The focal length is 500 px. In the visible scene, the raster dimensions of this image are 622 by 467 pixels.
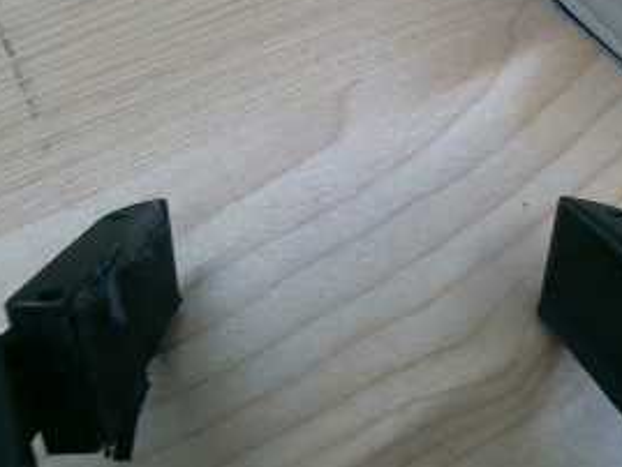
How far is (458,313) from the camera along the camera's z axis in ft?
0.34

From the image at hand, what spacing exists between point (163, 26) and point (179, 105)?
2.9 cm

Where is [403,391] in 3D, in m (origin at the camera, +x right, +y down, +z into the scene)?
(0.018, 0.031, 0.098)

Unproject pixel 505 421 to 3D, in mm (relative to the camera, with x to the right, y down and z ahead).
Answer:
(38, 37, 95)

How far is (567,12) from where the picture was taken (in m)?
0.14

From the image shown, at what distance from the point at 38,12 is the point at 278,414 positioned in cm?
13.1

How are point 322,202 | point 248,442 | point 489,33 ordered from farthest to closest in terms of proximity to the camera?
point 489,33 > point 322,202 > point 248,442

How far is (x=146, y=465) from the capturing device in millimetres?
94

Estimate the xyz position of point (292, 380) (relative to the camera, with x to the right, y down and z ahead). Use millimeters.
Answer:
(-4, 29, 100)

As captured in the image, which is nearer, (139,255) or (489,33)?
(139,255)

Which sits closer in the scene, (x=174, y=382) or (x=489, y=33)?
(x=174, y=382)

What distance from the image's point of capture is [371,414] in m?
0.10

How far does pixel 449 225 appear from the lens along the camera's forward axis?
0.373 ft

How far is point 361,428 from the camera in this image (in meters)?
0.10

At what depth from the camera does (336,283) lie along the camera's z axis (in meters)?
0.11

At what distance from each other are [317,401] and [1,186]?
0.09m

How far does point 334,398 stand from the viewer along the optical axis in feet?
0.32

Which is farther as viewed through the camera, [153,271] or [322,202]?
[322,202]

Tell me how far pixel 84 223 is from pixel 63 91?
1.60 inches

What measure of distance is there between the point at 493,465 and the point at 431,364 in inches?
0.85

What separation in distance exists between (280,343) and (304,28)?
88 mm

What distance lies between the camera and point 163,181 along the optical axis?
121 millimetres

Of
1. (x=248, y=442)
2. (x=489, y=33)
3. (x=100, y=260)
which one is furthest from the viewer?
(x=489, y=33)
